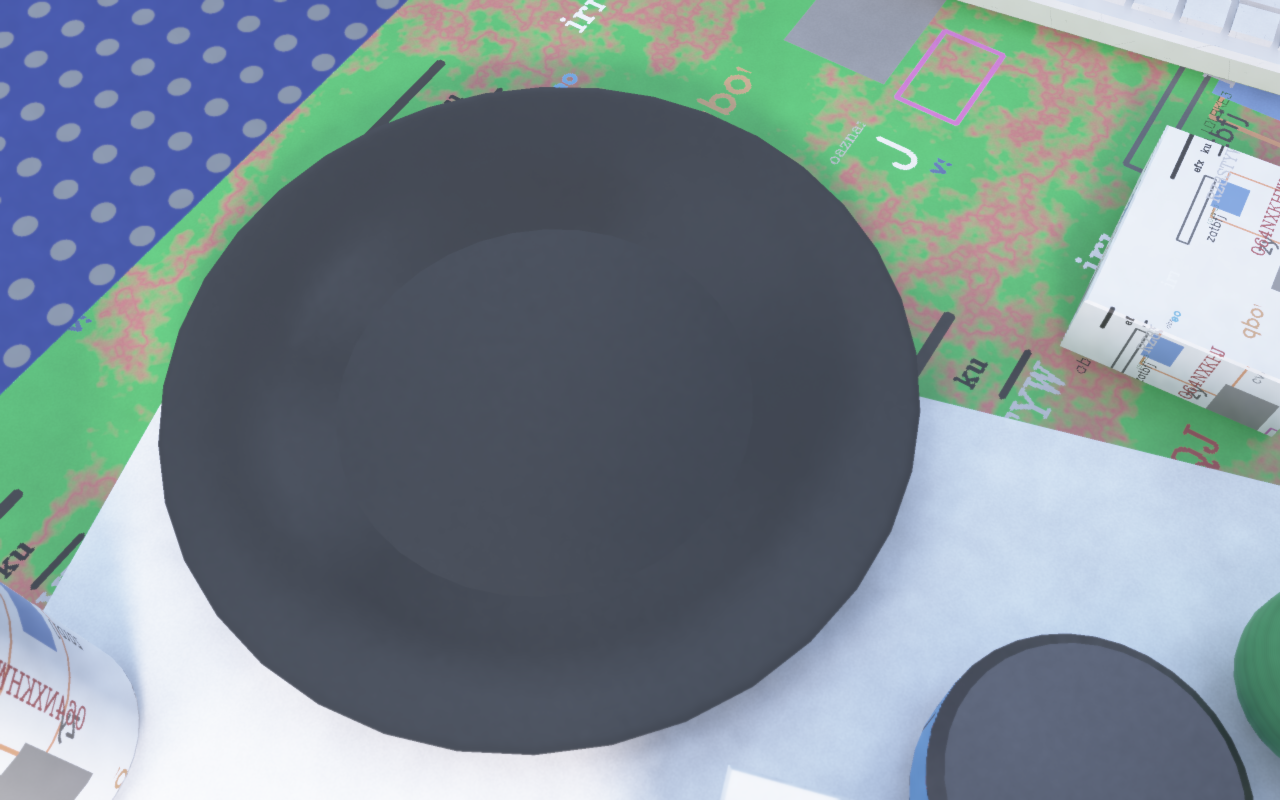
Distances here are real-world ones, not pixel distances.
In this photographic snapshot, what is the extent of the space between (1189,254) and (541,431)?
22.5 cm

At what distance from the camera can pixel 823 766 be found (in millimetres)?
345

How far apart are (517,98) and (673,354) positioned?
0.391 feet

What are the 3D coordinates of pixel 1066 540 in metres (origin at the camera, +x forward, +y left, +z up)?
(0.377, -0.137, -0.045)

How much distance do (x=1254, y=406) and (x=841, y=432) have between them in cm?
13.6

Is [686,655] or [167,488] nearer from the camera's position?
[686,655]

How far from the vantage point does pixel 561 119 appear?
44.3 cm

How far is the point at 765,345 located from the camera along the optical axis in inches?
16.05

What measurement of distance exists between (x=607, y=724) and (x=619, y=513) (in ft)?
0.244

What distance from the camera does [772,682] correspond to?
358 millimetres

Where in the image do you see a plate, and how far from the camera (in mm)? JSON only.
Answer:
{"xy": [539, 420], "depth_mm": 399}

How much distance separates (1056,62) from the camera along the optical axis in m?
0.475

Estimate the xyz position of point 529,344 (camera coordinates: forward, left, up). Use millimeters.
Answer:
(414, 39, 20)

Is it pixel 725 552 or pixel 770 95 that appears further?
pixel 770 95

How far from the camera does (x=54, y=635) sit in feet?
1.030

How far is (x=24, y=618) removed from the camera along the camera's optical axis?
0.299 meters

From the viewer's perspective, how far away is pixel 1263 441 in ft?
1.285
